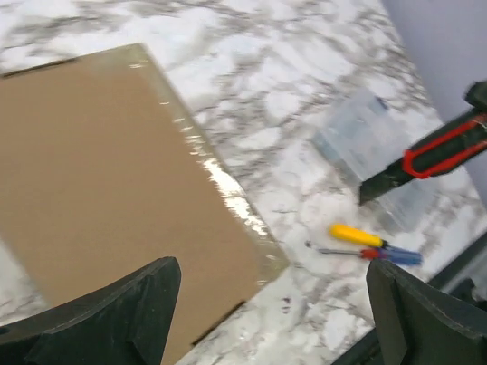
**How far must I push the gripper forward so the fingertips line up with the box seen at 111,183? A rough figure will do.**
about 5 inches

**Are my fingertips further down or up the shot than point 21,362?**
up

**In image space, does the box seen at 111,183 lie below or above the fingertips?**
above

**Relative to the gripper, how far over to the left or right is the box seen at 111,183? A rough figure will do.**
left: 5 inches

